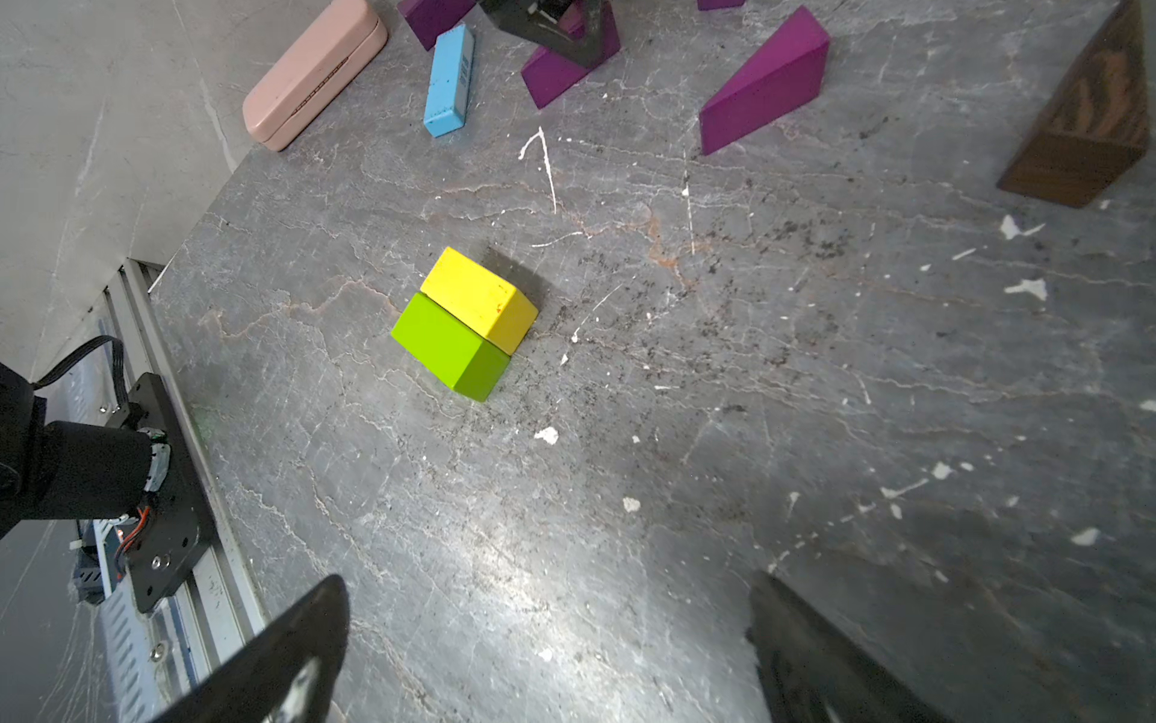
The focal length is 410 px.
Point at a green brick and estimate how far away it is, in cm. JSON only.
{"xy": [463, 359], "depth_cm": 20.5}
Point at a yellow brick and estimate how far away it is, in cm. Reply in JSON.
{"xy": [471, 292], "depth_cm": 21.6}
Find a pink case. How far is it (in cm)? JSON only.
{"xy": [339, 43], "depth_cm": 37.0}
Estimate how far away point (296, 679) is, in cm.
7.5
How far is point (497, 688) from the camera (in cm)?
18.2
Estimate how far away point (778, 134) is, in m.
0.205
